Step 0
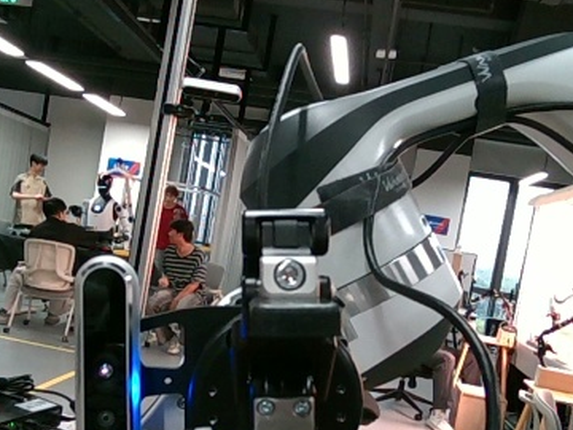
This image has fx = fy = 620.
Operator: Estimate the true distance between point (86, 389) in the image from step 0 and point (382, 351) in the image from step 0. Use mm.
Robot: 208
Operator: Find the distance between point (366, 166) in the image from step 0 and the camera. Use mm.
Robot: 419
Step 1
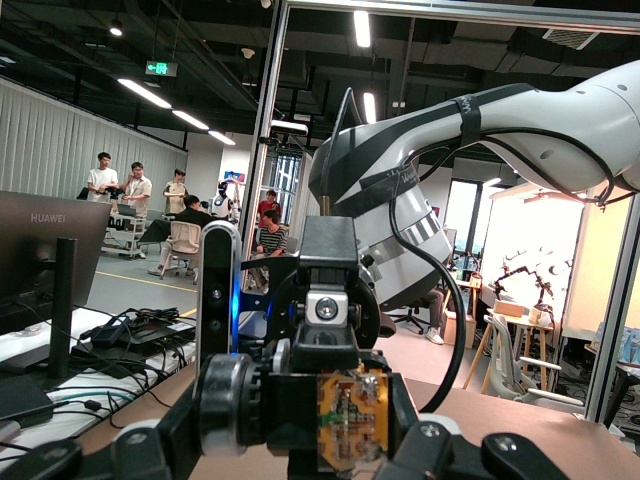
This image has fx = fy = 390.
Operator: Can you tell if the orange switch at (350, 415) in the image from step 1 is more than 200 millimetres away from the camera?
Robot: no
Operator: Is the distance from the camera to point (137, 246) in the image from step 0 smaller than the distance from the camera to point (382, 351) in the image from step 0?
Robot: no
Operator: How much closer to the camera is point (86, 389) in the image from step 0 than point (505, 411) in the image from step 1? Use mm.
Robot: 948
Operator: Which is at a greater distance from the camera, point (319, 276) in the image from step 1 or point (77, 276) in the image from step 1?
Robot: point (77, 276) in the image from step 1
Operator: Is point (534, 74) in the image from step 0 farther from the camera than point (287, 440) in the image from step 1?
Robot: yes
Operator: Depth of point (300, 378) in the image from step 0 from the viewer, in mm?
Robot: 194
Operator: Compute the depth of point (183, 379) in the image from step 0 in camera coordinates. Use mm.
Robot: 270
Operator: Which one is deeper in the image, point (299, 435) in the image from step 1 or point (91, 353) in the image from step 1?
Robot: point (91, 353) in the image from step 1
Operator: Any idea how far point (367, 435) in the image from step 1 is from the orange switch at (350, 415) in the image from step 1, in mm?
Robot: 8
